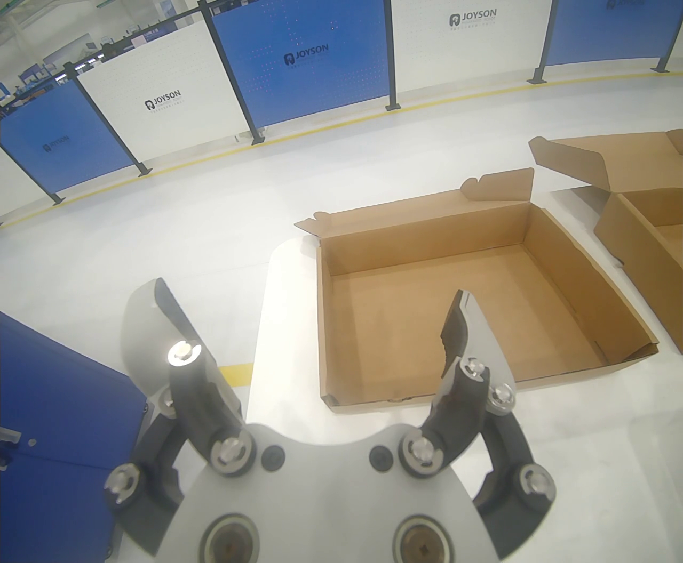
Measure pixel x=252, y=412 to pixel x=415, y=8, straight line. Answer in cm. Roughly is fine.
Around 311cm
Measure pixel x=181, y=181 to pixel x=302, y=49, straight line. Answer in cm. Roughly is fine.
Around 173cm
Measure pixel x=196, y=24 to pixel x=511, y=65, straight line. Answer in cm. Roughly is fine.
Around 296cm
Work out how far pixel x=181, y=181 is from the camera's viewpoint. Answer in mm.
Around 2621mm
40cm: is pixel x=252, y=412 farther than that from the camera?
No
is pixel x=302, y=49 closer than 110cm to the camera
No
